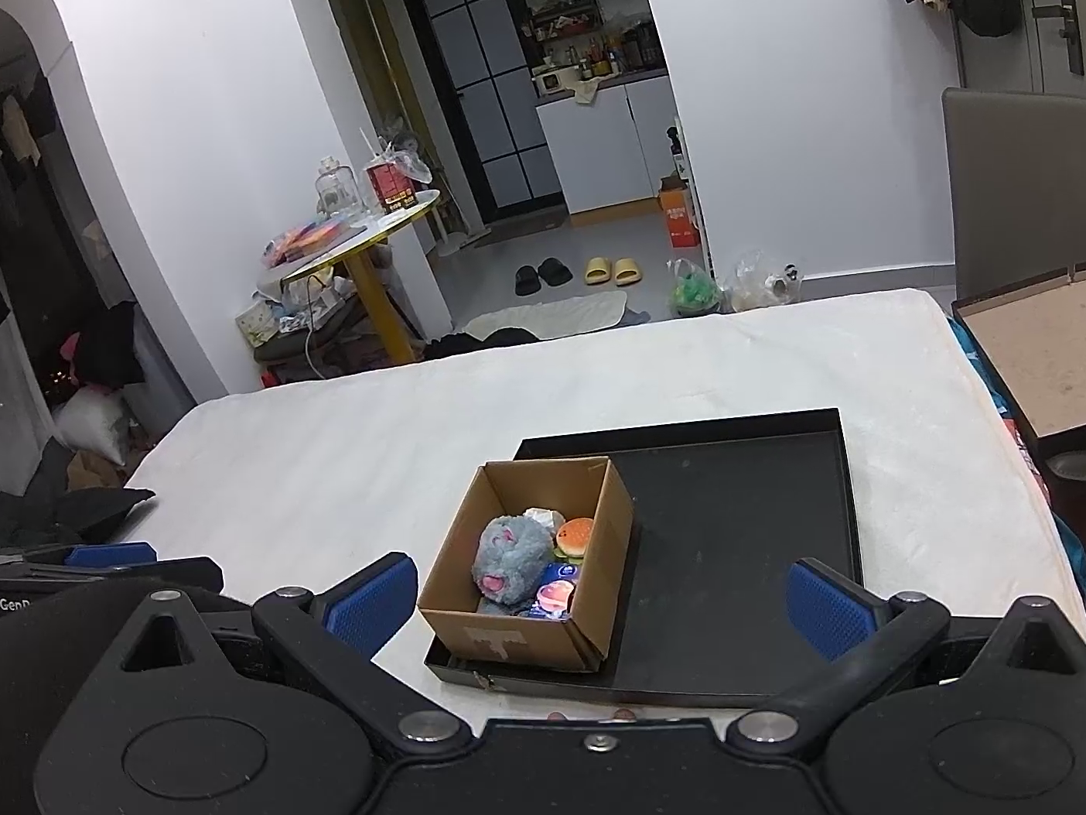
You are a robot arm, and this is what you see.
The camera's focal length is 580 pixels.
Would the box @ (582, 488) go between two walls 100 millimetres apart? No
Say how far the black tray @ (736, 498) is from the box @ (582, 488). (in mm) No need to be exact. About 170 millimetres
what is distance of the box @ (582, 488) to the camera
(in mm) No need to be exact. About 601 millimetres
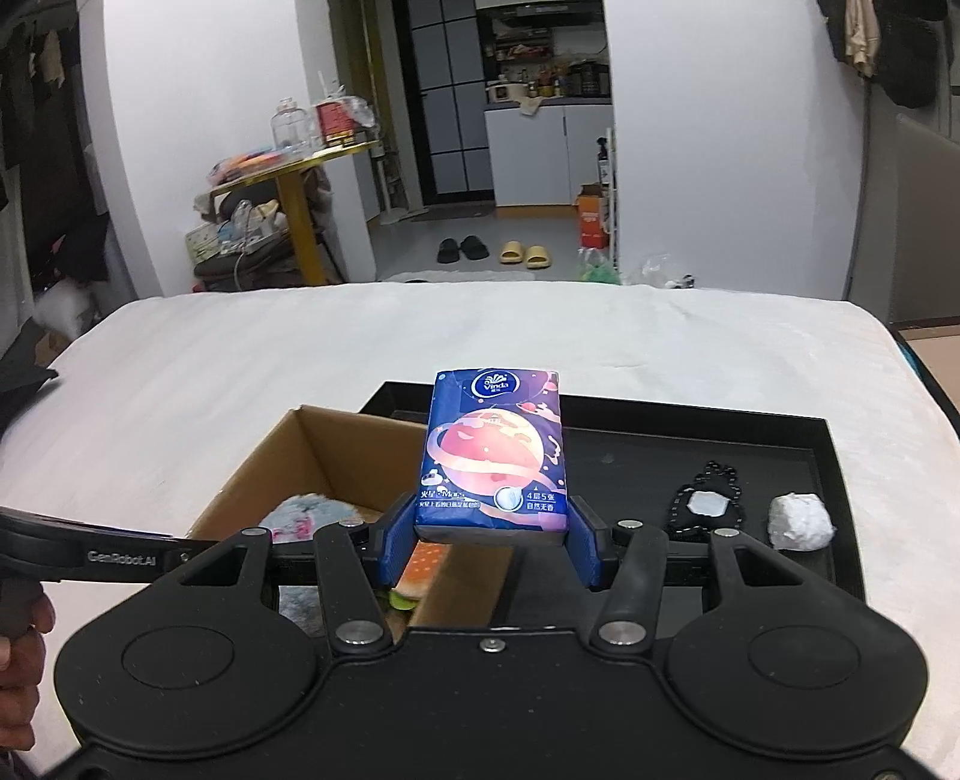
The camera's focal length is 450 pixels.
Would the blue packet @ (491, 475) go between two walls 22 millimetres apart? No
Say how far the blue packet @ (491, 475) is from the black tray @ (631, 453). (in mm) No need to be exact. About 253 millimetres
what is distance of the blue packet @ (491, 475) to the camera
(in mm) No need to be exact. About 132 millimetres
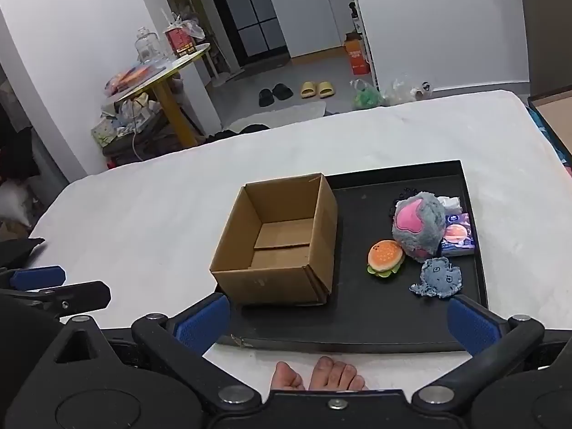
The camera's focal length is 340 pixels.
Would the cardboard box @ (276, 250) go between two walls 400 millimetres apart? Yes
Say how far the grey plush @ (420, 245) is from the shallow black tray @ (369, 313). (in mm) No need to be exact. About 120 millimetres
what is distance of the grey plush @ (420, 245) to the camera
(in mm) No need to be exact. About 473 millimetres
